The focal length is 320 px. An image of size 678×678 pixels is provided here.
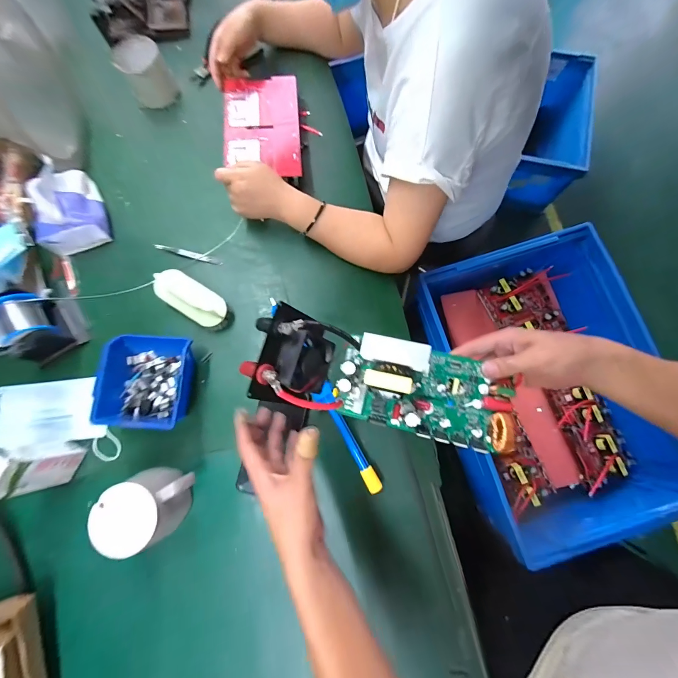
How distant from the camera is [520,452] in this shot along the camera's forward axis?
2.208ft

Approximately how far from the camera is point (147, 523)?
15.32 inches

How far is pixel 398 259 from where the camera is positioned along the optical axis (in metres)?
0.515

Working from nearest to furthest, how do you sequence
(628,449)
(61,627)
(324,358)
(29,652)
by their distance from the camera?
(324,358), (29,652), (61,627), (628,449)

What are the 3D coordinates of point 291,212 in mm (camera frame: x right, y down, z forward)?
(-75, -198, 503)

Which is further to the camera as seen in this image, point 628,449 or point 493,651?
point 628,449

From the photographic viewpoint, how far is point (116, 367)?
0.477 m

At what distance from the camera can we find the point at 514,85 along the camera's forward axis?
392 mm

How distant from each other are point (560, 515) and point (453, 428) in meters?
0.533

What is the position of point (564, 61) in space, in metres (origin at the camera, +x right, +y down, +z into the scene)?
(0.977, -1.202, 1.386)

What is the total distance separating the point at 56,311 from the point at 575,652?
820 millimetres

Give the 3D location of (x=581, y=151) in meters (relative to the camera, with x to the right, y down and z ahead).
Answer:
(0.986, -0.761, 1.302)

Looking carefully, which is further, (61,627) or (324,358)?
(61,627)

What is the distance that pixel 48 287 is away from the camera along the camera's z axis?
0.544 m

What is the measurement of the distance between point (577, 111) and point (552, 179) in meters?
0.388

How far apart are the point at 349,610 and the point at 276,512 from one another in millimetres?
120

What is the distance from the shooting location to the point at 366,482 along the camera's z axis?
460 millimetres

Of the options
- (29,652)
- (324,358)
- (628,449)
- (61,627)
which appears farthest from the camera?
(628,449)

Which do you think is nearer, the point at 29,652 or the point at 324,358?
the point at 324,358

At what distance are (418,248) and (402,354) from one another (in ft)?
0.833

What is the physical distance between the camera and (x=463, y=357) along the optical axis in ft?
1.213

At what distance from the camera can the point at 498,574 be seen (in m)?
0.527

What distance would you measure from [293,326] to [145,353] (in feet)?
1.064
